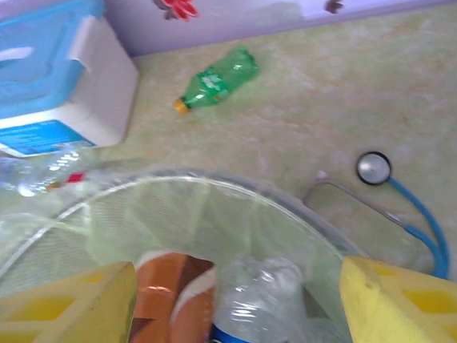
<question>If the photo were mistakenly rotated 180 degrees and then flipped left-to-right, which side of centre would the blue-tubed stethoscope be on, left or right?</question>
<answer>right</answer>
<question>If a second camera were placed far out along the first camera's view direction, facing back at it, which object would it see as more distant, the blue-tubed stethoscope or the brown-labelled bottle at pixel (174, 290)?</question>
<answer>the brown-labelled bottle</answer>
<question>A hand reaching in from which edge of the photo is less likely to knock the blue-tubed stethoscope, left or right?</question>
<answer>left</answer>
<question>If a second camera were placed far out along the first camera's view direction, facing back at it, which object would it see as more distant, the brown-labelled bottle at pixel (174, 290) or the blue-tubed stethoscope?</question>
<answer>the brown-labelled bottle</answer>
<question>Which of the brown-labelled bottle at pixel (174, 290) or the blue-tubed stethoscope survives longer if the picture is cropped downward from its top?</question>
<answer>the brown-labelled bottle</answer>
